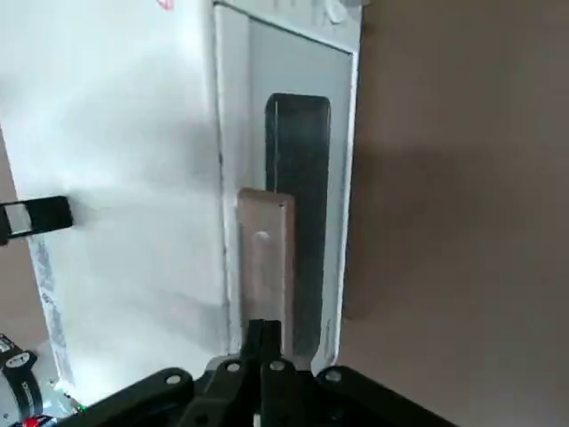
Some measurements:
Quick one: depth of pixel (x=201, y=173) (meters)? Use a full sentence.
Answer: The estimated depth of pixel (x=201, y=173) from the camera is 0.166 meters.
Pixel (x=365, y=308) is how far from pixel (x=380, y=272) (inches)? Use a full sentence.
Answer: From pixel (x=380, y=272) to pixel (x=365, y=308) it is 1.7 inches.
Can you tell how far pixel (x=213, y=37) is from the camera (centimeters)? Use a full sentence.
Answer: From where the picture was taken, pixel (x=213, y=37) is about 14.8 centimeters away.
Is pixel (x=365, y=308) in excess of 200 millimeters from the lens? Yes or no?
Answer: Yes
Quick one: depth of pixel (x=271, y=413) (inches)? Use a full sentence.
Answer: Relative to the camera, pixel (x=271, y=413) sits at a depth of 3.1 inches.
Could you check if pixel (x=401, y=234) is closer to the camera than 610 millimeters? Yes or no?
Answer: Yes
